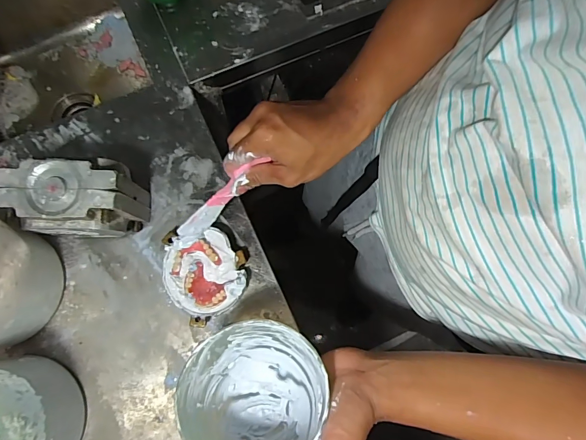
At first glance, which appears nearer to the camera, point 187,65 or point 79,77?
point 187,65

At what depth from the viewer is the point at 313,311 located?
1303 millimetres

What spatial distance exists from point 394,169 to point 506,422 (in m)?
0.23

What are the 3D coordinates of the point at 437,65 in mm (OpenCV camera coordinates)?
(137, -147, 366)

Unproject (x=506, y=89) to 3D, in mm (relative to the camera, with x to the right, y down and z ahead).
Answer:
(135, -82, 244)

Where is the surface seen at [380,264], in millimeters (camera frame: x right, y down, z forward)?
(117, 59, 510)

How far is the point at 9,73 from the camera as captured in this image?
31.80 inches

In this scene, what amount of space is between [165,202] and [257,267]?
148 millimetres

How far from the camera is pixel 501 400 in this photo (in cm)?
31.6

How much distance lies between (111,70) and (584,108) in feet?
2.88

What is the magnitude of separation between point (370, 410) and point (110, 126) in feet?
1.52

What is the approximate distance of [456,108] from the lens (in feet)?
0.97

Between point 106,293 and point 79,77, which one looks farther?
point 79,77

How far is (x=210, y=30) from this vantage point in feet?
1.78

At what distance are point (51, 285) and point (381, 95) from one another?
0.43 meters

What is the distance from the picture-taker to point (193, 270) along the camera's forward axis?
1.479 feet

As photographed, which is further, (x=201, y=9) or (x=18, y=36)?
(x=18, y=36)

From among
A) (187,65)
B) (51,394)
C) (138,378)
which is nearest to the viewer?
(51,394)

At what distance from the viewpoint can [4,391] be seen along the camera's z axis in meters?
0.33

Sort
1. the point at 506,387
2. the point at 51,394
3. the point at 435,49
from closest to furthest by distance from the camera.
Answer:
the point at 506,387, the point at 435,49, the point at 51,394

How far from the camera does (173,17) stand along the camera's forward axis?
1.787 feet

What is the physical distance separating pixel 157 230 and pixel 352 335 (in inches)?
37.85

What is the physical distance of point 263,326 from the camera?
0.36 meters
